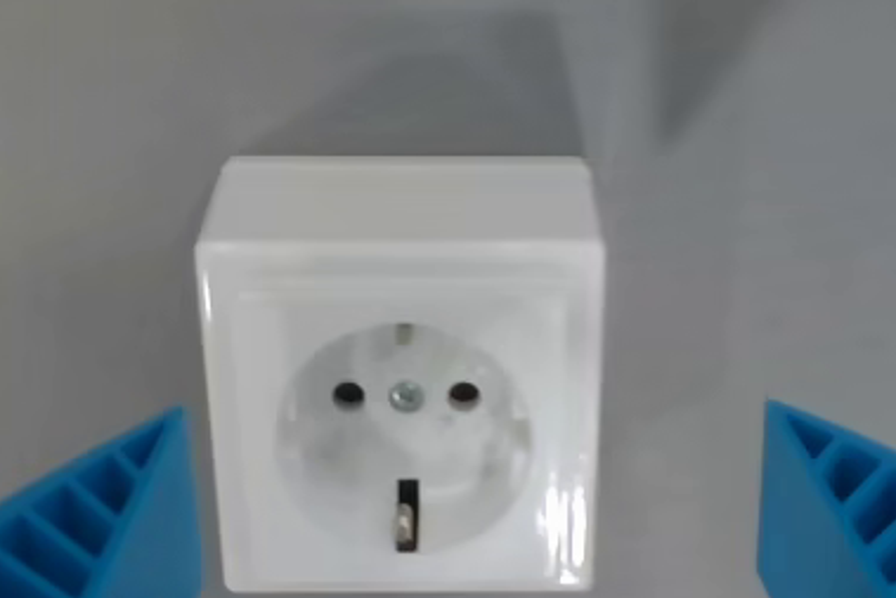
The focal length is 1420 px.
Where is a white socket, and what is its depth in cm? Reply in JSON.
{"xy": [400, 308], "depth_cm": 21.3}
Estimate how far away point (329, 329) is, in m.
0.214
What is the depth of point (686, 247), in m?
0.259
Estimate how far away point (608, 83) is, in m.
0.246
